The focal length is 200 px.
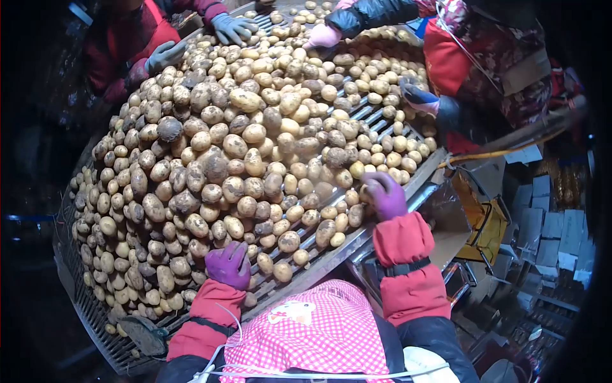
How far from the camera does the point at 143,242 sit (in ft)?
1.242

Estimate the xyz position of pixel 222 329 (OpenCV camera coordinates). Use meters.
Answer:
(-0.171, 0.286, 0.323)

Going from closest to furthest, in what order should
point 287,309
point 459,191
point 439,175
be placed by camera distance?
point 287,309 → point 439,175 → point 459,191

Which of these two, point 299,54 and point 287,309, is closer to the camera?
point 287,309

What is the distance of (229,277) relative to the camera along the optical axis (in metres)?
0.389

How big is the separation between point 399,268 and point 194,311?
43.2 cm

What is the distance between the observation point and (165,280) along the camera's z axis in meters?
0.388

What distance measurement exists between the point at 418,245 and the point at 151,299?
69.0 centimetres

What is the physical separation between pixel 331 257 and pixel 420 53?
2.832 ft

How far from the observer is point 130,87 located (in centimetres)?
46.1

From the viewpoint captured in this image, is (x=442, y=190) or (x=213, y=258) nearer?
(x=213, y=258)

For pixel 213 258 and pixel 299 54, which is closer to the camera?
pixel 213 258

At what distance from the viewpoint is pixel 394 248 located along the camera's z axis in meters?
0.319

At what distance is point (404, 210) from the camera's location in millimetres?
337

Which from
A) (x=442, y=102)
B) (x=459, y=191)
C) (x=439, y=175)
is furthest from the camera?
(x=459, y=191)

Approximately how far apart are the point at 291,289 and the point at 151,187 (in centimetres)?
41.7

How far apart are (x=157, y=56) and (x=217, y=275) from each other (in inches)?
25.05

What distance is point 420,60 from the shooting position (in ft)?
1.801

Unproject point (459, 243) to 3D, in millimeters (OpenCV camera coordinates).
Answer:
(539, 164, 498)

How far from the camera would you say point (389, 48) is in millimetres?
551

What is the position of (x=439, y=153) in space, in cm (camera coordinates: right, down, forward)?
(41.8, -12.8, 48.4)

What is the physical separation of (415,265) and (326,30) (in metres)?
0.633

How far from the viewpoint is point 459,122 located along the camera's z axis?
1.263 feet
